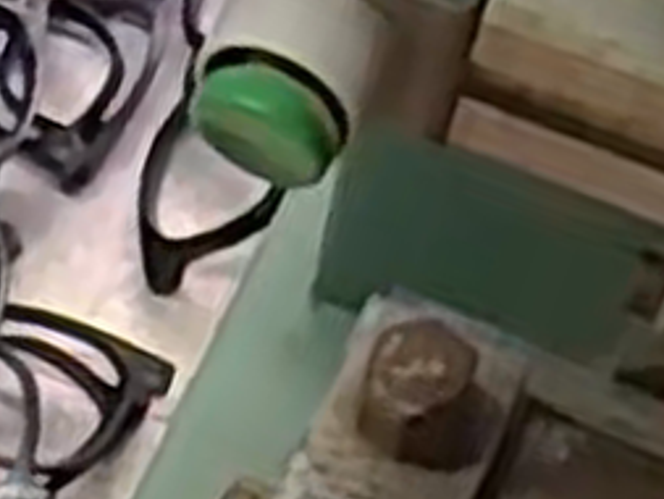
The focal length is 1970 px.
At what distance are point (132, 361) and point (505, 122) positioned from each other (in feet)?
0.966

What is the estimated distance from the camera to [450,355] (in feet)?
1.057

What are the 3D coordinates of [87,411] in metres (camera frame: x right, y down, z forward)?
(-0.066, 0.044, 0.530)

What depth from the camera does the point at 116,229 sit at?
1.884 feet

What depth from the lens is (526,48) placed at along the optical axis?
230 millimetres

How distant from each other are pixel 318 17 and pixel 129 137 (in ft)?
1.189

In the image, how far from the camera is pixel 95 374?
54.1cm

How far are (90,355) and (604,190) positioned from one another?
1.032 ft

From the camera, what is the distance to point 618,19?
0.228 metres

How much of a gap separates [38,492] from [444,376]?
0.206 m

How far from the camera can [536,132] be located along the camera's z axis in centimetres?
24.5

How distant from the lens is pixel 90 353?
1.779ft

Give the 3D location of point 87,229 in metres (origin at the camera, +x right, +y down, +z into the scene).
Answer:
(-0.071, -0.006, 0.573)

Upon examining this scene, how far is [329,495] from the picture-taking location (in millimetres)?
324

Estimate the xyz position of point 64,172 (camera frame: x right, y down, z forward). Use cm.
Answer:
(-7.8, -2.3, 57.0)

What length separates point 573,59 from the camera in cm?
22.8

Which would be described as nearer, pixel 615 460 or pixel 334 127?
pixel 334 127

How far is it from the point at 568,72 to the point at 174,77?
37.3 cm

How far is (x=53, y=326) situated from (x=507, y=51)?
316 millimetres
